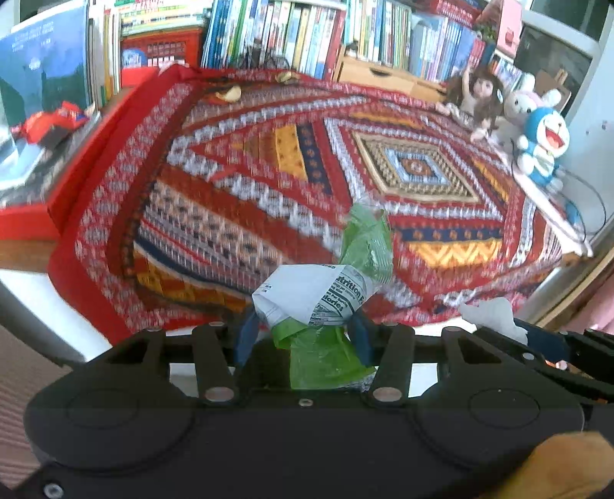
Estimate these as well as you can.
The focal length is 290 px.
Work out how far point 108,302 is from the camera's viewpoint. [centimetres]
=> Roughly 27.9 centimetres.
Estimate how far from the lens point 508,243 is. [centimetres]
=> Roughly 40.4 centimetres.
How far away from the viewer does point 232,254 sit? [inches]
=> Roughly 11.4 inches.
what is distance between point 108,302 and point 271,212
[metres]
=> Roughly 0.231 metres.
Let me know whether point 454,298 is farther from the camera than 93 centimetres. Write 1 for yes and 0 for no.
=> 0
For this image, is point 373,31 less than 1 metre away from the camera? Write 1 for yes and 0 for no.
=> 1
